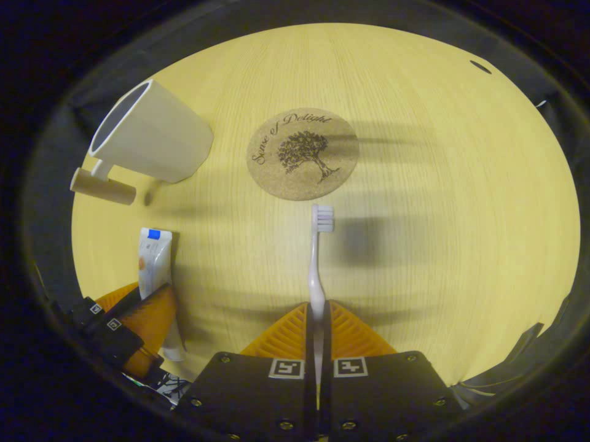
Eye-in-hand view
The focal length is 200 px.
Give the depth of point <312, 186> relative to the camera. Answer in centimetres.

13.5 cm

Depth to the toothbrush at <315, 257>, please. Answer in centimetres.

13.2 cm

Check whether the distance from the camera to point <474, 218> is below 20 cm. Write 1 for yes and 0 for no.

1

